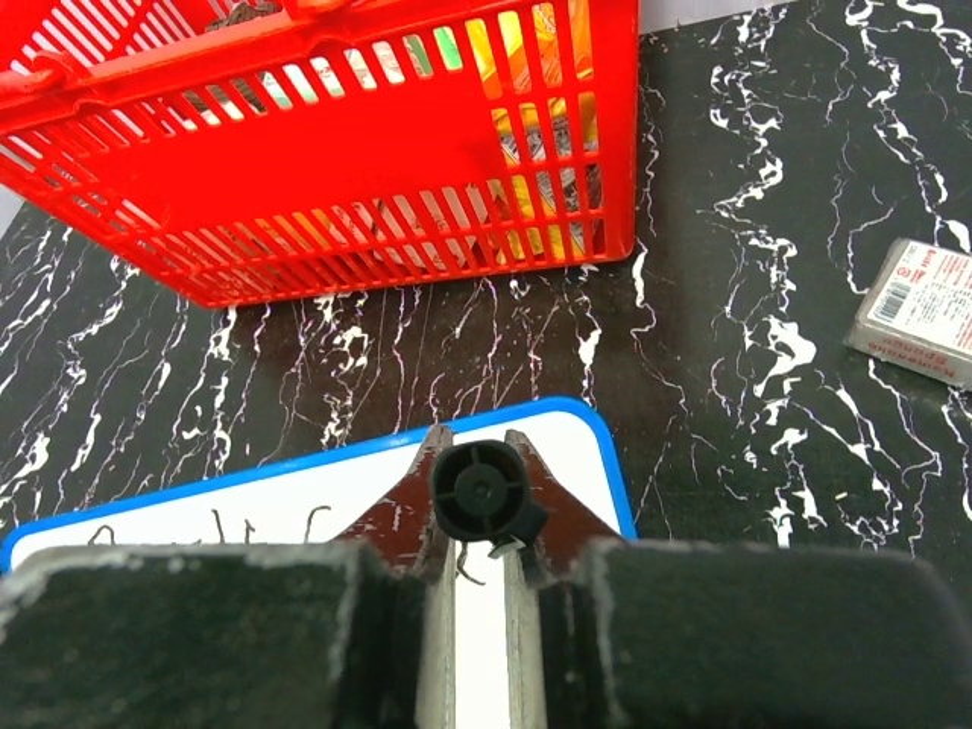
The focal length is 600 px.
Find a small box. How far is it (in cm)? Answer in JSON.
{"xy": [913, 322], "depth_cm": 32.3}
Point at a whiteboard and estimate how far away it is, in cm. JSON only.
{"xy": [306, 500], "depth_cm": 25.4}
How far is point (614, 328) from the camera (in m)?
0.410
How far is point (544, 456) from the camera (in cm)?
23.2
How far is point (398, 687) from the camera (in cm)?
5.9
